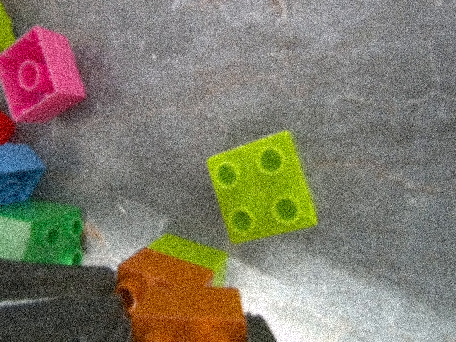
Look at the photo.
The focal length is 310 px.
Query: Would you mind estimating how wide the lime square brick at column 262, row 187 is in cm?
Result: 3 cm
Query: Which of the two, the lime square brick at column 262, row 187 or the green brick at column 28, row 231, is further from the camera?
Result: The green brick
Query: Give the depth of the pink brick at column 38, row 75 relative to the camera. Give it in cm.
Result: 15 cm
